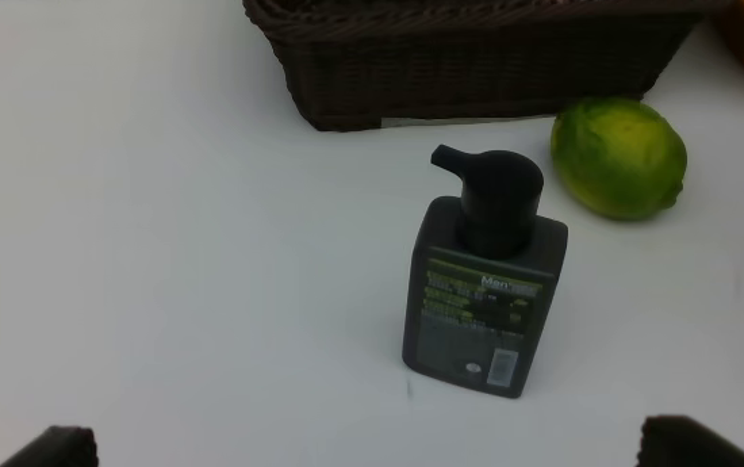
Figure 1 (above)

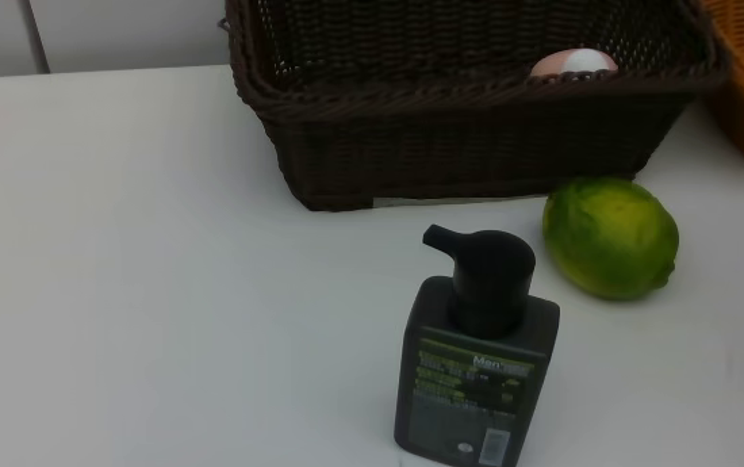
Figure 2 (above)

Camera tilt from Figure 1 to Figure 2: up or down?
up

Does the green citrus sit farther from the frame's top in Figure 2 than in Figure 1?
yes

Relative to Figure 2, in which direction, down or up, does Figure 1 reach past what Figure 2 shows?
down

